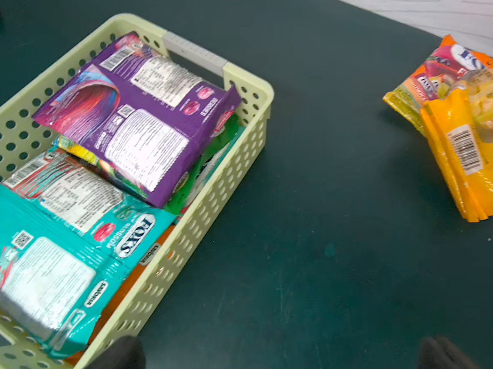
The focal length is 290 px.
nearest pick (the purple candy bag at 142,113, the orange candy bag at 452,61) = purple candy bag
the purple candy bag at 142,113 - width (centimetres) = 15.7
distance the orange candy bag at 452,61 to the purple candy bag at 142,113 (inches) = 16.0
